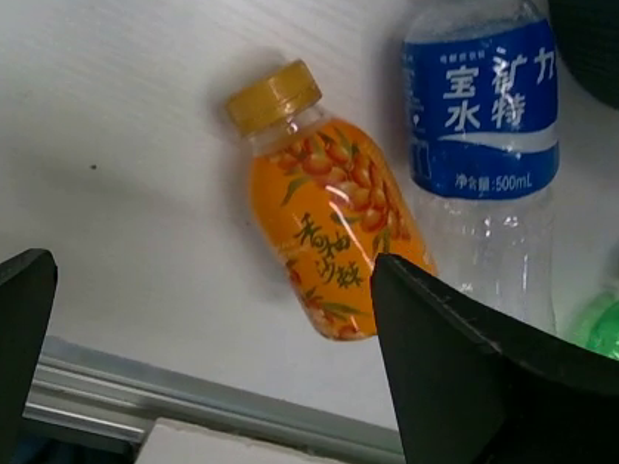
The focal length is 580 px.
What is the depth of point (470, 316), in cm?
9.8
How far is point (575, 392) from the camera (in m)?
0.061
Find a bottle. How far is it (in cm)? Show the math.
Location: (328, 207)
Opposite edges: (263, 233), (389, 170)
Size in pixels = √((389 − 263)² + (233 − 170)²) = 141 px
Actual size ≈ 5.9 cm
Distance = focal length × actual size / size in pixels = 580 × 5.9 / 141 = 24.3 cm
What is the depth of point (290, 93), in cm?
23.7
